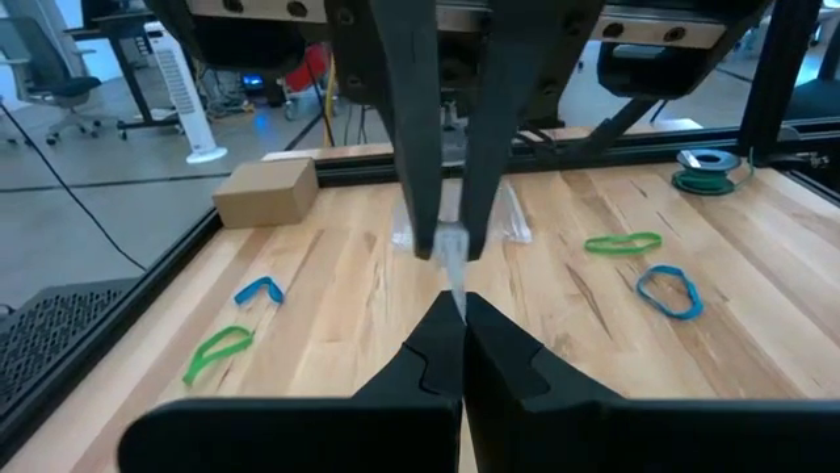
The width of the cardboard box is 13.9 cm.
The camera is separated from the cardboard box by 52.7 cm.
